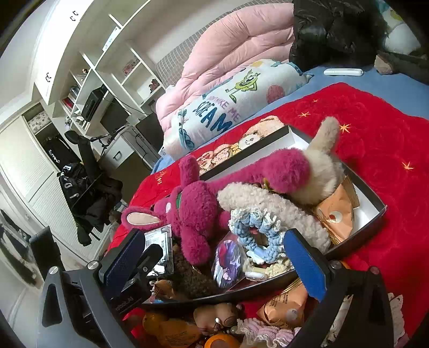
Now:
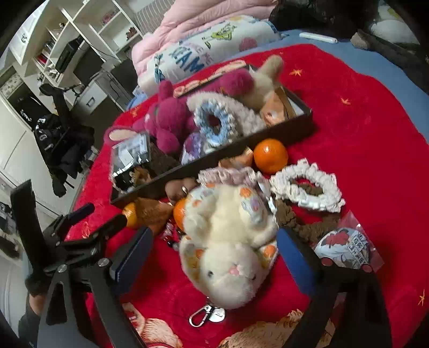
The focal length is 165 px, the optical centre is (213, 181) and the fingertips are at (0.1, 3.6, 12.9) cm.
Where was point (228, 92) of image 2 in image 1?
[277, 188]
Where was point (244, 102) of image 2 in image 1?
[297, 199]
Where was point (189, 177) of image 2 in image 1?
[225, 303]
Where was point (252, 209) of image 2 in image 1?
out of view
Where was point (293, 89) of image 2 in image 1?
[345, 158]
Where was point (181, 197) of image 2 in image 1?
[214, 331]
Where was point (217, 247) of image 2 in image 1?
out of view
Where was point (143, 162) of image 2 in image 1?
[164, 274]
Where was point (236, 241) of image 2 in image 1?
out of view
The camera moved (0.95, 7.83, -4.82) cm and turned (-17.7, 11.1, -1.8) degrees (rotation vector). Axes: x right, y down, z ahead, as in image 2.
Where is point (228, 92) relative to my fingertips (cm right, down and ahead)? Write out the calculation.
In image 1: (277, 188)
Lens distortion: too large to triangulate
Depth: about 18.6 cm
Right of the camera: about 1.9 cm
Down from the camera: about -11.2 cm
Offset = (right, down, depth) - fingertips = (1.9, -11.2, 18.6) - (0.1, 3.6, 12.9) = (1.8, -14.8, 5.7) cm
Between the fingers? no
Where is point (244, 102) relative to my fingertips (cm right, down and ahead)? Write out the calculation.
In image 1: (297, 199)
Lens distortion: too large to triangulate
Depth: about 19.8 cm
Right of the camera: about 4.0 cm
Down from the camera: about -10.5 cm
Offset = (right, down, depth) - fingertips = (4.0, -10.5, 19.8) - (0.1, 3.6, 12.9) = (3.9, -14.1, 6.9) cm
Between the fingers? no
